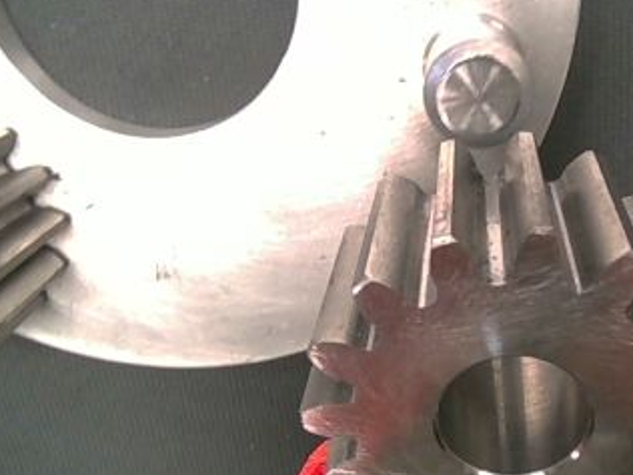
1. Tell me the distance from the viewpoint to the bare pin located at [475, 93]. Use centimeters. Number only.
9.8
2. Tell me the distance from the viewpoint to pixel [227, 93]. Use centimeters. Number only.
13.5
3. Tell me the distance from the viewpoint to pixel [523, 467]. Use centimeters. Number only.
7.6
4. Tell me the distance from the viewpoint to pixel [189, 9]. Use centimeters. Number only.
13.1
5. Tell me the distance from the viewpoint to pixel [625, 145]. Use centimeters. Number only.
12.8
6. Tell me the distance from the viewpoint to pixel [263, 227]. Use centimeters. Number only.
13.6
